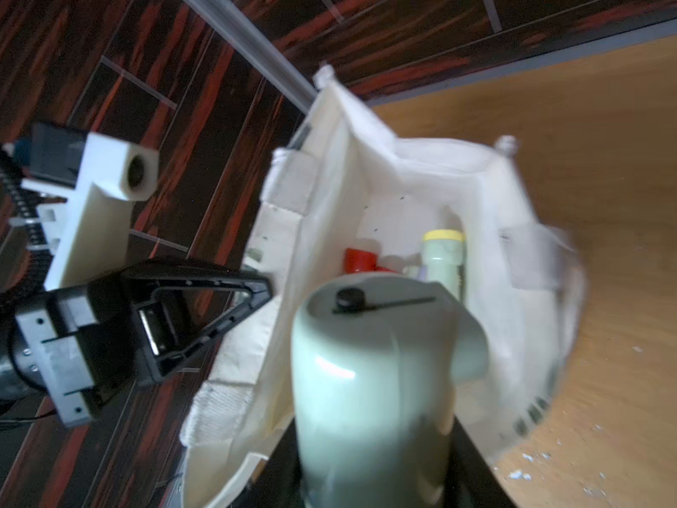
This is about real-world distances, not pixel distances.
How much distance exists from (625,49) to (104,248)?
21.49 inches

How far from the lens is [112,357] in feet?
0.560

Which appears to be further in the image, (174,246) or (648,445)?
(174,246)

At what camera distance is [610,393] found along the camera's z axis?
0.769ft

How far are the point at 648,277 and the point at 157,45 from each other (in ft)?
2.457

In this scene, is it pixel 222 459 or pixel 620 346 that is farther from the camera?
pixel 620 346

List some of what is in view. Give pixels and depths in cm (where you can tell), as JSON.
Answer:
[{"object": "yellow-capped flashlight", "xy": [441, 246], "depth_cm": 28.9}, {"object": "pale green flashlight", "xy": [374, 373]}, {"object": "red flashlight", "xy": [359, 259]}]

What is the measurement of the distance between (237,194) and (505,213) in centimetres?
57.3

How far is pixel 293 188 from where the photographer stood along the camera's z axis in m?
0.192

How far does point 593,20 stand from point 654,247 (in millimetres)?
288

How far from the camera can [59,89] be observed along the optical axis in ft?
1.484

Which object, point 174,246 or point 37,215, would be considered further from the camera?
point 174,246

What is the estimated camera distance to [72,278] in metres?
0.169

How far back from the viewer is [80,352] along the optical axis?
6.17 inches

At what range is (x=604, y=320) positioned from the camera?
25.1cm

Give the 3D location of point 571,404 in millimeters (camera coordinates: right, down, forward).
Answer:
(220, 133, 250)

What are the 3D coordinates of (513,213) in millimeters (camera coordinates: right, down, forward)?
(107, -23, 163)

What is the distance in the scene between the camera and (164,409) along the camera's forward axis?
62.1cm
